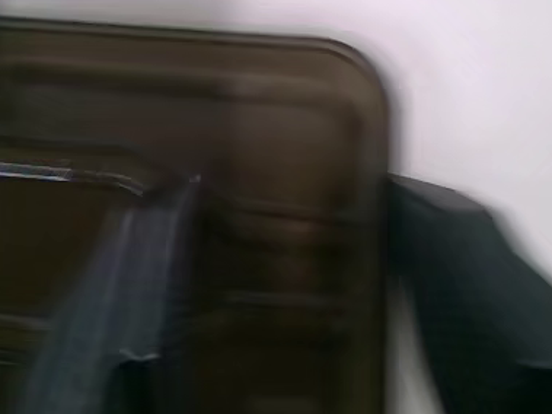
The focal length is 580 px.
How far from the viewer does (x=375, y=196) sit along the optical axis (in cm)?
9.5

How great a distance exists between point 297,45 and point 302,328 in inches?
2.01

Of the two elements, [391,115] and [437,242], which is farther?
[391,115]

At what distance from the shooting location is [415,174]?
0.370 ft

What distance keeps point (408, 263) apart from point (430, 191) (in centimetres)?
1.0

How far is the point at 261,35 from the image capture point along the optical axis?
108 mm

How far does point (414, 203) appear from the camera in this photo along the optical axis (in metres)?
0.080

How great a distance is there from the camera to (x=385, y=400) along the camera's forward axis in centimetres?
8.6

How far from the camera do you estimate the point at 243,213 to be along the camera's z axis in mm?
95

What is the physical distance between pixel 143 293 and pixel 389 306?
1.69 inches

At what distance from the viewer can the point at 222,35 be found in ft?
0.347

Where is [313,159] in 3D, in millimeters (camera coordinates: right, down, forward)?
(6, -8, 97)

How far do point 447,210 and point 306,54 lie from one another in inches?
1.68

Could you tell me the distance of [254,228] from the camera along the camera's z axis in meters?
0.095

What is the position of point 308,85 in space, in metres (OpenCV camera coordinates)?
(0.005, -0.021, 0.099)

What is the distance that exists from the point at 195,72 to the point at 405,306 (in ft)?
0.166

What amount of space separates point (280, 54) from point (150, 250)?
0.169 ft

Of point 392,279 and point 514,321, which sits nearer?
point 514,321

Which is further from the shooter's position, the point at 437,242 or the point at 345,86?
the point at 345,86

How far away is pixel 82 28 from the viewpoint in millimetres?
101

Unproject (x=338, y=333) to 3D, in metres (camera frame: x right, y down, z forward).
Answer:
(0.009, 0.019, 0.089)
